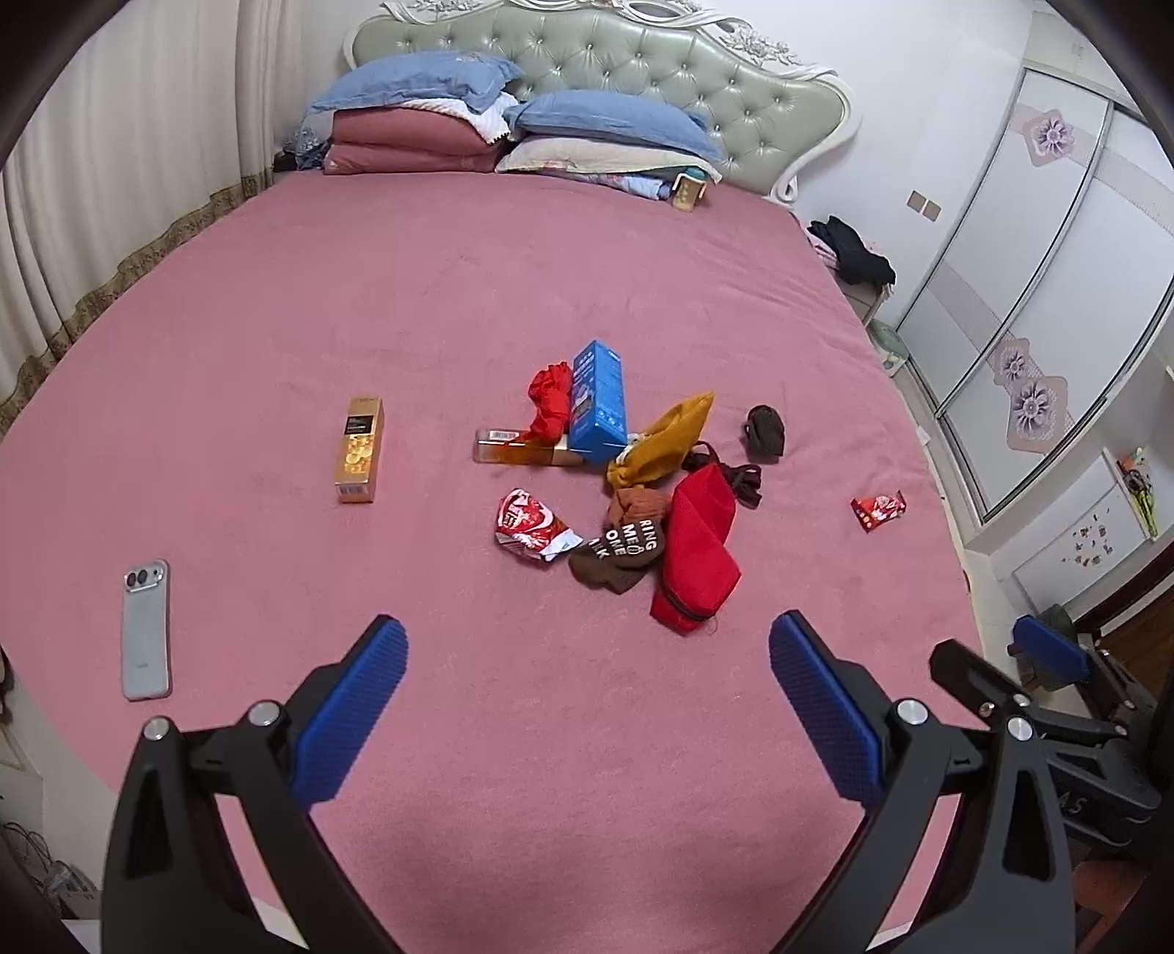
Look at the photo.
open gripper how much for the red snack wrapper at [532, 531] in millimeters?
Answer:
73
How far away does the blue box at [596, 435] sit from the point where this was shot in millimeters?
Answer:
455
For a two-finger grasp, how wide is the blue box at [596, 435] in millimeters?
Answer:
58
If you stretched a string from the red snack wrapper at [532, 531] straight to the small orange box at [356, 468], how long would it be in millimeters?
Answer:
186
